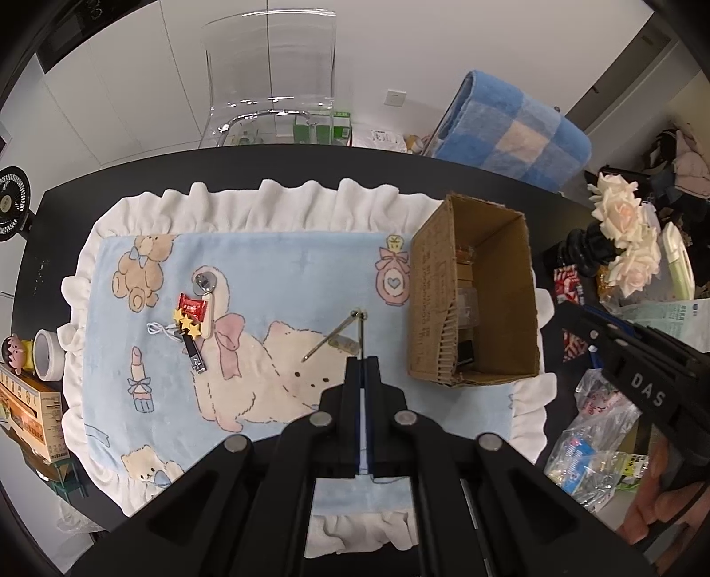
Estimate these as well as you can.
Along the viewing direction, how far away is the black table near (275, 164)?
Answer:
412 mm.
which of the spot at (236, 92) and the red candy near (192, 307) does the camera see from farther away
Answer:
The spot at (236, 92).
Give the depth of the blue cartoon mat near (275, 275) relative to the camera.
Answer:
360 mm.
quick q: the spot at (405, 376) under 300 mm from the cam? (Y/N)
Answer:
N.
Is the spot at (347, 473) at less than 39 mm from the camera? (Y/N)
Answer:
N.
